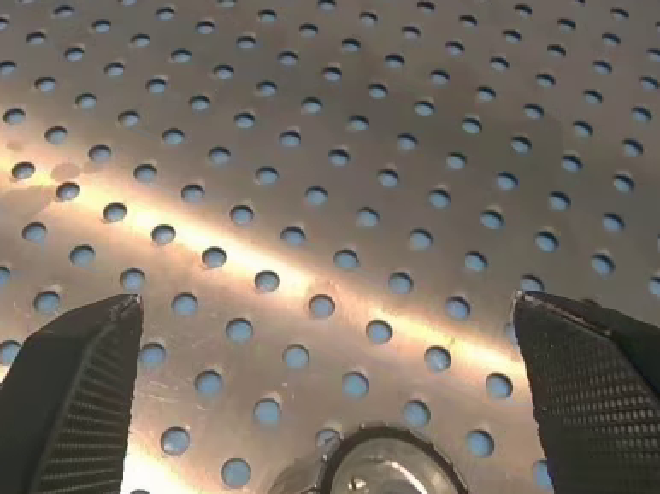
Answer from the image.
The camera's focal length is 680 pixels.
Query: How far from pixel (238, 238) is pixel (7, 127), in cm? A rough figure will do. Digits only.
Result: 8
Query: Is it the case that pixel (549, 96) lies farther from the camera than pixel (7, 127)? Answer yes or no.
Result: yes
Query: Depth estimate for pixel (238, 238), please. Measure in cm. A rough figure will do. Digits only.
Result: 19
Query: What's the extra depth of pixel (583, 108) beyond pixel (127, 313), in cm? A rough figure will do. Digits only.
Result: 15
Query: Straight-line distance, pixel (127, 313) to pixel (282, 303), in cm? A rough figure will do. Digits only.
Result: 9
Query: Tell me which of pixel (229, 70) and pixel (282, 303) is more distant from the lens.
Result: pixel (229, 70)
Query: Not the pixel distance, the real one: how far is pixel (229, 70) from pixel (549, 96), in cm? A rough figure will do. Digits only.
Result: 11
